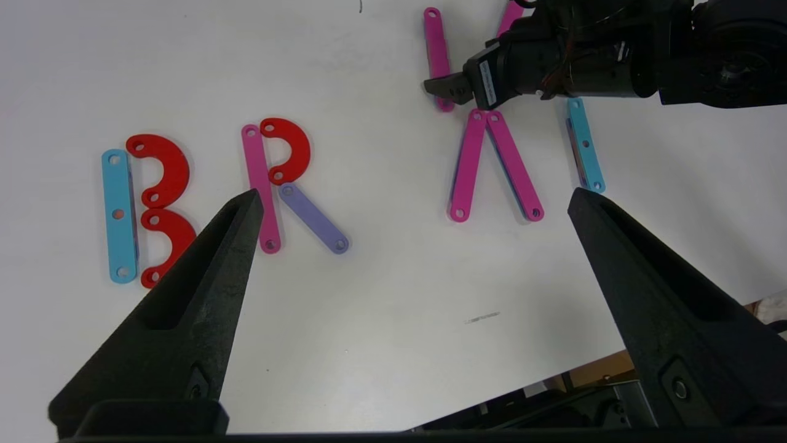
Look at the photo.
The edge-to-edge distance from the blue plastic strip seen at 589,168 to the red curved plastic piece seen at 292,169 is 30 centimeters.
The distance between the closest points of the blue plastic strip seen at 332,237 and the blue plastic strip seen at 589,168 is 27 centimeters.
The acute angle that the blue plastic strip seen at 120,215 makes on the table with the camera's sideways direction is 78 deg.
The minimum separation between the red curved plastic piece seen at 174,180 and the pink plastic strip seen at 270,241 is 5 centimeters.
